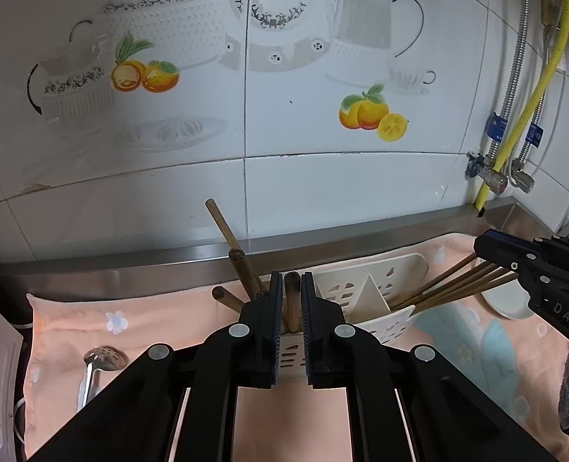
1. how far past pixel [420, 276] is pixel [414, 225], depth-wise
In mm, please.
95
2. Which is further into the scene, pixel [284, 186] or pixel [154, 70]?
pixel [284, 186]
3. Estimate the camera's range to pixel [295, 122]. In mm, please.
245
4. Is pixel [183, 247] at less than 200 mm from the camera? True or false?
False.
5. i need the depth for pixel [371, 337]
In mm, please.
76
